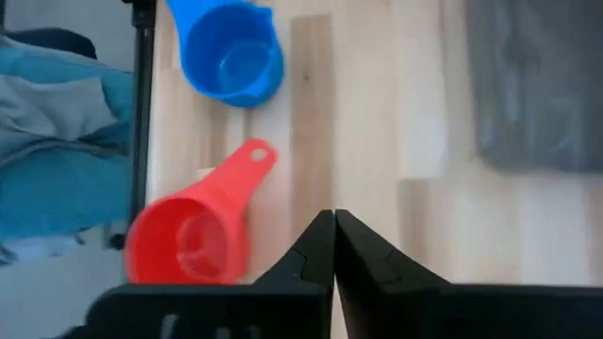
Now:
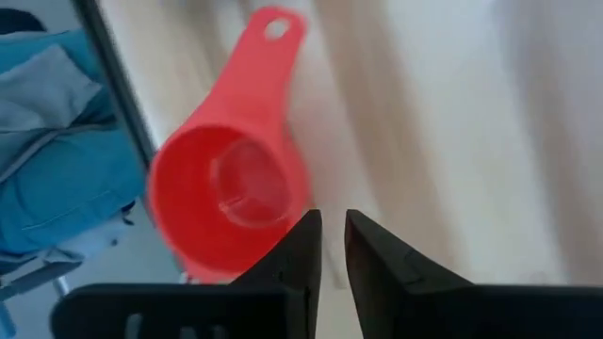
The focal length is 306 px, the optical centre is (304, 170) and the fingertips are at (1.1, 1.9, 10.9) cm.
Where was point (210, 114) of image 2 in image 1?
[195, 193]
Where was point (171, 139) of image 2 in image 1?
[161, 200]
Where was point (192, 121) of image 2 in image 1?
[181, 194]
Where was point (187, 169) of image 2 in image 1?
[165, 222]
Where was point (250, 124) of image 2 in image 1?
[219, 206]
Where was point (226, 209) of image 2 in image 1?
[181, 259]
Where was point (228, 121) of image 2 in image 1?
[205, 202]
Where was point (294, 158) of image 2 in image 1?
[243, 237]
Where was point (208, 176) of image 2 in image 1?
[177, 232]
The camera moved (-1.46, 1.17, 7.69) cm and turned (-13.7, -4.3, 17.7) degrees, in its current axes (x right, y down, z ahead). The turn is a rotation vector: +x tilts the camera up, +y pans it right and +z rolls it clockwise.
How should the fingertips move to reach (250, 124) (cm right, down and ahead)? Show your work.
Same point in image 1: (219, 206)
Lens distortion: small
Corrected for the turn = (219, 206) rotated by (13.7, 4.3, -17.7) degrees = (247, 154)
Parallax in y = 154 - 124 = 30 px
Pixels from centre = 154 - 170 = -16 px
Depth = (focal length × move down - pixels from centre × move ahead) / parallax = (306 × 1.17 - (-16) × 7.69) / 30 = (358.02 - (-123.04)) / 30 = 481.06 / 30 = 16.0 cm
Right of the camera = (x - centre x) × depth / focal length = (250 - 304) × 16.0 / 306 = -2.8 cm
Down from the camera = (y - centre y) × depth / focal length = (124 - 170) × 16.0 / 306 = -2.4 cm
From the fingertips = (right, down, depth) - fingertips = (-2.8, -2.4, 16.0) - (1.1, 1.9, 10.9) = (-3.9, -4.3, 5.1) cm
Would closing now pinch that exact spot? no
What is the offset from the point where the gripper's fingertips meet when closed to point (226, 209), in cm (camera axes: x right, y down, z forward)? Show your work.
Same point in image 1: (181, 259)
Lens distortion: small
Corrected for the turn = (181, 259) rotated by (13.7, 4.3, -17.7) degrees = (232, 210)
Parallax in x = 232 - 226 = 6 px, too small to triangulate
Estimated depth ≈ 20.9 cm
Right of the camera = (x - centre x) × depth / focal length = (226 - 304) × 20.9 / 306 = -5.3 cm
Down from the camera = (y - centre y) × depth / focal length = (209 - 170) × 20.9 / 306 = 2.7 cm
From the fingertips = (right, down, depth) - fingertips = (-5.3, 2.7, 20.9) - (1.1, 1.9, 10.9) = (-6.4, 0.8, 10.0) cm
Would closing now pinch that exact spot? no
